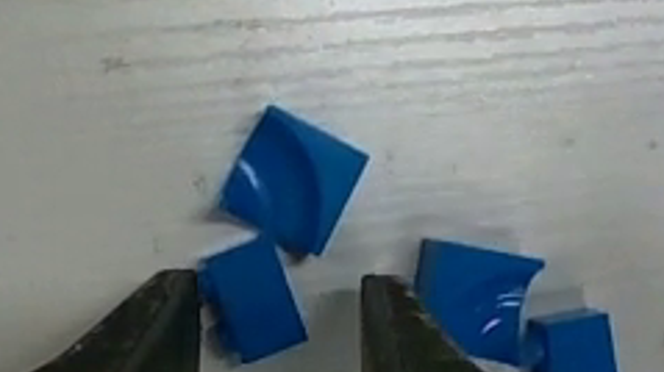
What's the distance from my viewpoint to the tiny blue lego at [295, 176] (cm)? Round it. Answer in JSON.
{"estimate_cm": 15}
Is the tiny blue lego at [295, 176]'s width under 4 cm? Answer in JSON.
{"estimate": true}
